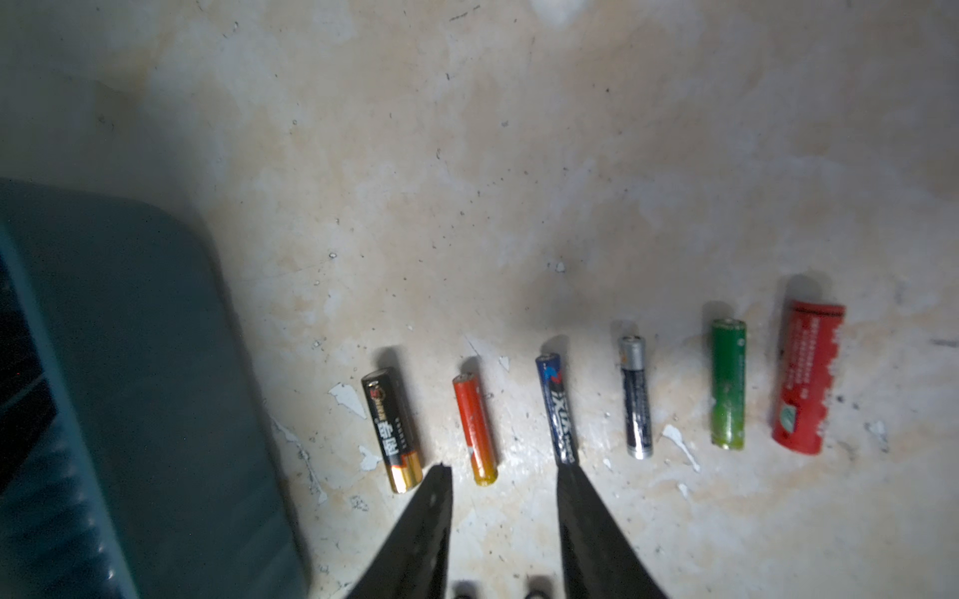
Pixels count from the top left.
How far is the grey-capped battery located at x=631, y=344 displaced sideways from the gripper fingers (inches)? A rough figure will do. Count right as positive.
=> 2
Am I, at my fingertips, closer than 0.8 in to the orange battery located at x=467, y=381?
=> No
